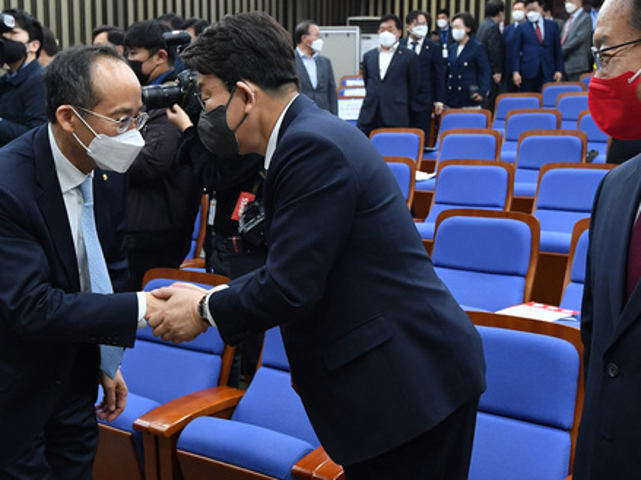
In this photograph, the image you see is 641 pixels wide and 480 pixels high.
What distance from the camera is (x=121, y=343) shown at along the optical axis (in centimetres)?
161

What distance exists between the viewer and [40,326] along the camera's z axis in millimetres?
1500

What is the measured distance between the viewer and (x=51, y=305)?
1.51 meters

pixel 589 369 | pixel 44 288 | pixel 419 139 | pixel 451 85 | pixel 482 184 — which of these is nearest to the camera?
pixel 589 369

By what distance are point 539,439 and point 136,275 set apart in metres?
1.93

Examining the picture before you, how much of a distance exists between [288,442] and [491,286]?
3.76 ft

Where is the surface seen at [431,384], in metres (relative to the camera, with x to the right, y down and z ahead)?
(0.20, 0.26, 1.40)

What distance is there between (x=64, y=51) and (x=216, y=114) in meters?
0.40

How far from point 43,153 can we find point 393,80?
5.50 metres

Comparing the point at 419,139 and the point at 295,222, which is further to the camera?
the point at 419,139

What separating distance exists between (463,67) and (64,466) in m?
7.37

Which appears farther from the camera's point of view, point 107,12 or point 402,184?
point 107,12

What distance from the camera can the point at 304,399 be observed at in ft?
4.81

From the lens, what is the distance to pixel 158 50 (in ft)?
10.9

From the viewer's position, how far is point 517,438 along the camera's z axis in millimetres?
1923

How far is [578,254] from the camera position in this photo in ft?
8.78

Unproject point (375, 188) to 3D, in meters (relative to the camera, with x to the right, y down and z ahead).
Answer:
(0.10, -0.09, 1.41)

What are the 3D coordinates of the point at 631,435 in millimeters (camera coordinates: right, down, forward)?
(426, 268, 1035)

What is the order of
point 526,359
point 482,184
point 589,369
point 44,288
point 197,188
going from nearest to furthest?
point 589,369 < point 44,288 < point 526,359 < point 197,188 < point 482,184

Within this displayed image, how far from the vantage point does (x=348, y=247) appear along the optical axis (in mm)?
1400

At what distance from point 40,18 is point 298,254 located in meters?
8.80

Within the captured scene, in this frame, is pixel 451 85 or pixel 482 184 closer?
pixel 482 184

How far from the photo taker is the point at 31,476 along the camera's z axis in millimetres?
1624
